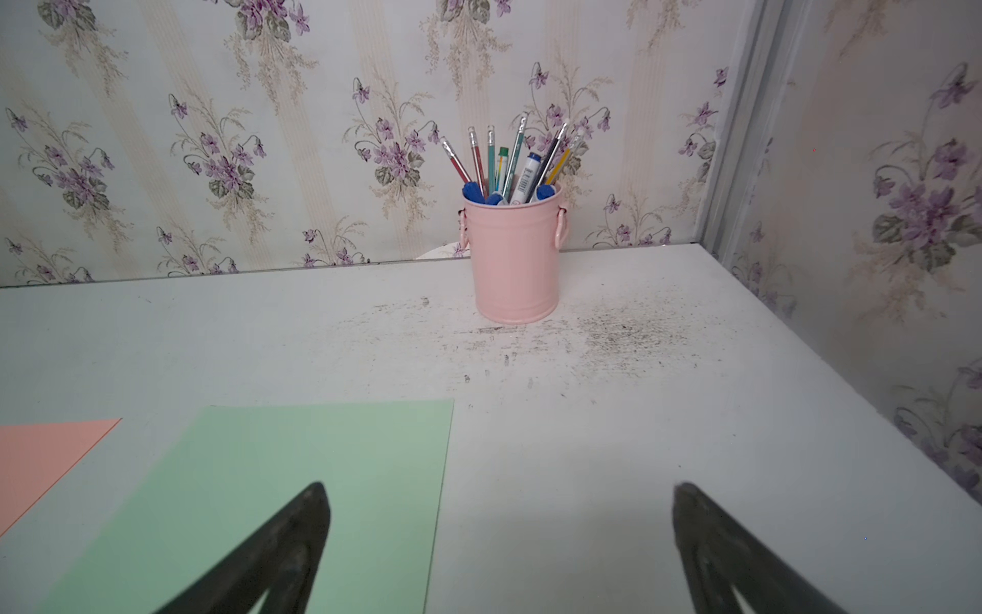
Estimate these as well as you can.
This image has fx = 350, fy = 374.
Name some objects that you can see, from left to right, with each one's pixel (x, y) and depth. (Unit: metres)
- green paper sheet: [380, 467]; 0.234 m
- pink metal bucket: [514, 249]; 0.322 m
- white marker: [526, 184]; 0.348 m

